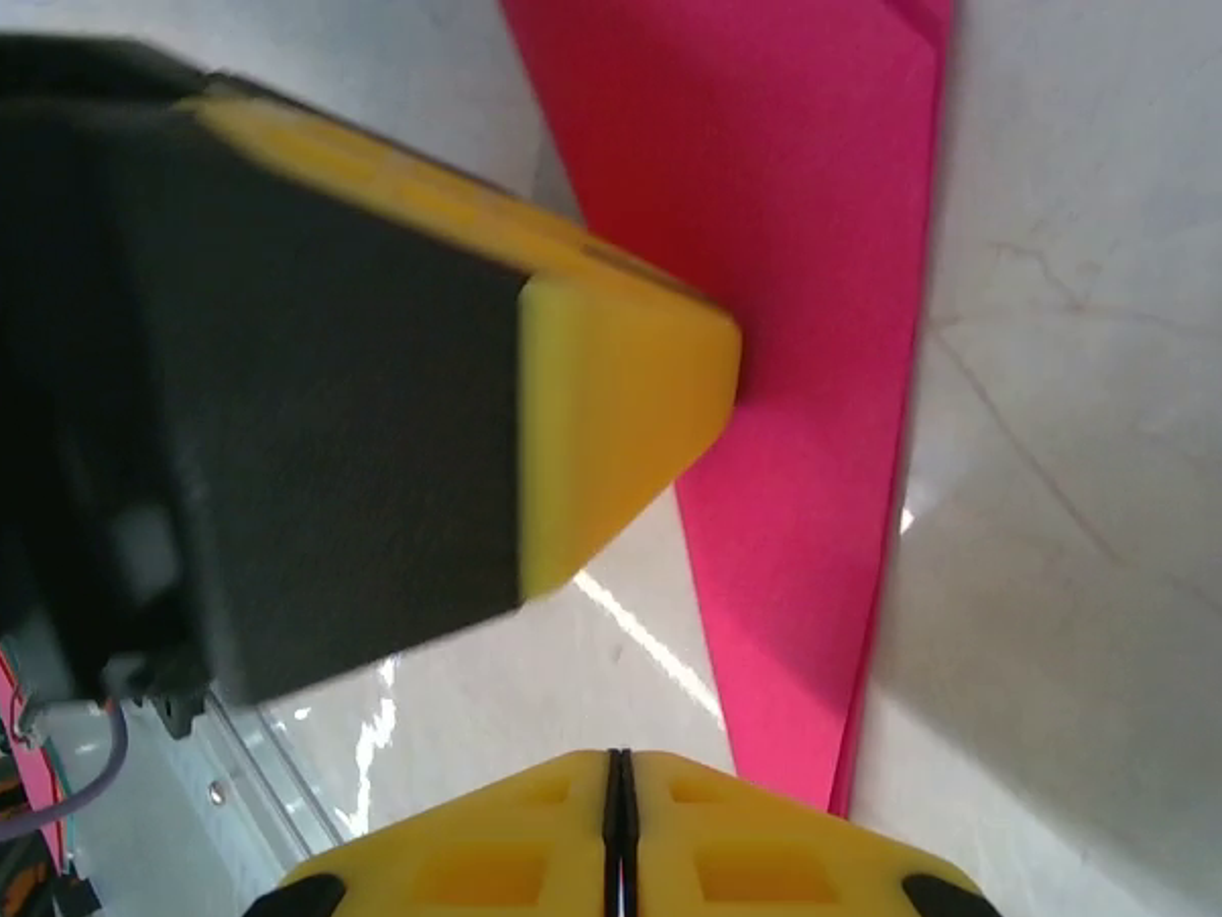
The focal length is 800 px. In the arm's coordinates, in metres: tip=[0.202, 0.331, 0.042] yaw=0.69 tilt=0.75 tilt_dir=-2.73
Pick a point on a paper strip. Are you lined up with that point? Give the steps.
Paper strip: at (783, 306)
Going straight down, the gripper lands at: (766, 688)
Offset right in the picture ≈ 0.001 m
Offset up in the picture ≈ 0.053 m
Picture right, in the arm's axes = (cos(yaw), sin(yaw)) = (cos(0.69), sin(0.69)) = (0.771, 0.637)
Picture up, in the arm's axes = (-sin(yaw), cos(yaw)) = (-0.637, 0.771)
Move = offset right × picture right + offset up × picture up = 0.001 × (0.771, 0.637) + 0.053 × (-0.637, 0.771) = (-0.033, 0.041) m
Goal = tip + move = (0.202, 0.331) + (-0.033, 0.041) = (0.169, 0.372) m
Length of the move = √((-0.033)² + 0.041²) = 0.053 m
Lined up (within 0.02 m)? 0.053 ≥ 0.02, so no
